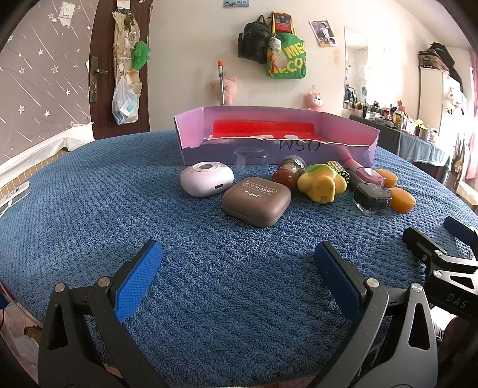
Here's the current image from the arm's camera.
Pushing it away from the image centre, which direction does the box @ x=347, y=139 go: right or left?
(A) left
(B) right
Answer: (B) right
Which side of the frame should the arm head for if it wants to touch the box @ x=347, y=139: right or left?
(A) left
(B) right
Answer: (B) right
